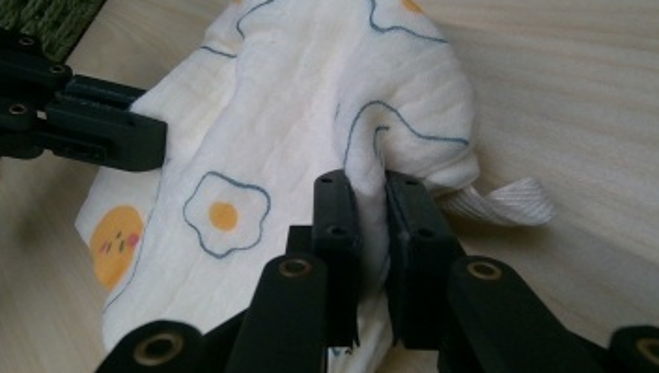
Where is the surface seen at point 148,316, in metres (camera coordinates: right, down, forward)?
(-0.055, 0.040, 0.124)

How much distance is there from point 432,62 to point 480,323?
0.187ft

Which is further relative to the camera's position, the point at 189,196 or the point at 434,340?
the point at 189,196

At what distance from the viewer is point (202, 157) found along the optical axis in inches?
4.53

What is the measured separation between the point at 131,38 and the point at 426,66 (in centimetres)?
22.1

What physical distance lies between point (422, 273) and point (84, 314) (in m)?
0.179

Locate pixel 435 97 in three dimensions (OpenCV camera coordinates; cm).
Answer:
(2.3, -1.9, 8.8)

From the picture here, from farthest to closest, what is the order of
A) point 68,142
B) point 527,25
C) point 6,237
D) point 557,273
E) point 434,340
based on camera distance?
point 6,237
point 68,142
point 527,25
point 557,273
point 434,340

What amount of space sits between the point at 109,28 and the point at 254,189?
22.9 centimetres

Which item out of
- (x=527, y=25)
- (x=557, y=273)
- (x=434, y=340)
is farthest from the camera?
(x=527, y=25)

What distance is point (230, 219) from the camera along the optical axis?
0.361ft

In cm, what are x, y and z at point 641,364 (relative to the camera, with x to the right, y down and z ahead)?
(3.8, 2.2, 5.0)

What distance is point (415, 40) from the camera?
91mm

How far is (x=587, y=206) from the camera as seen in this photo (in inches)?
3.98

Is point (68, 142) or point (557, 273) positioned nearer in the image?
point (557, 273)

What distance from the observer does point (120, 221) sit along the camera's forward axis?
0.162 metres

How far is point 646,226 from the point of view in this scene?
0.309 feet

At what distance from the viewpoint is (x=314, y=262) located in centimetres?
7.1

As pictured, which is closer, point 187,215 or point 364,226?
point 364,226

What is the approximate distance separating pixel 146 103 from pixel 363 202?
0.108 metres

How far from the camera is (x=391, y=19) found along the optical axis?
0.307 feet

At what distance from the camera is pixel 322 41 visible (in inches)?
3.95
